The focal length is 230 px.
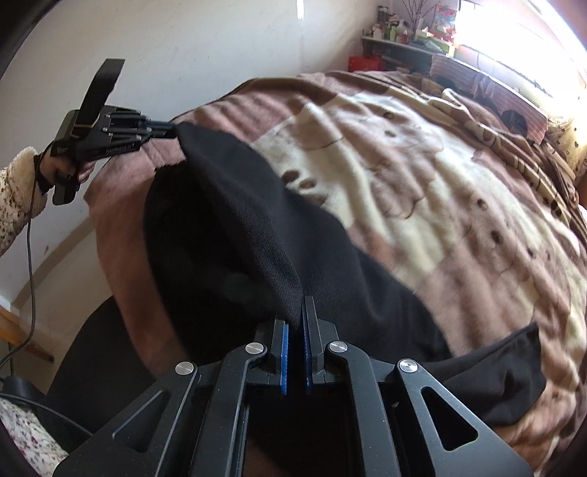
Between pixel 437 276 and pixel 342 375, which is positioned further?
pixel 437 276

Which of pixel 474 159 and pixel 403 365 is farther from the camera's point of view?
pixel 474 159

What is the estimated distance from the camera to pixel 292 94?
54.2 cm

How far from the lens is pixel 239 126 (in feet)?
1.54

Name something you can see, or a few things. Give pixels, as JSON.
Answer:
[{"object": "black pants", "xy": [234, 235]}]

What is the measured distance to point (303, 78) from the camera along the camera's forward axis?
547 millimetres

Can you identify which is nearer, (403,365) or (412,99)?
(403,365)

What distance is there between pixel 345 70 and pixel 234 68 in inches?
38.62

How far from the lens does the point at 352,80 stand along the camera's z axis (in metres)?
0.66

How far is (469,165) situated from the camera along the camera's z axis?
42.8cm

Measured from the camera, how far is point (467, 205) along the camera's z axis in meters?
0.35

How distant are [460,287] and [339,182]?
27.5 centimetres

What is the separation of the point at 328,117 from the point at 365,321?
526mm

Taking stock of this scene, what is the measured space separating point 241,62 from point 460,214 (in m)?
1.34

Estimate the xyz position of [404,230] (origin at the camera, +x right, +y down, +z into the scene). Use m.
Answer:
(0.181, -0.026, 0.334)

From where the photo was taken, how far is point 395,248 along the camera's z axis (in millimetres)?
315

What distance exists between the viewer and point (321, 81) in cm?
64.1

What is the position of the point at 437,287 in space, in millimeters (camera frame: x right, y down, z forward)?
(211, 59, 274)
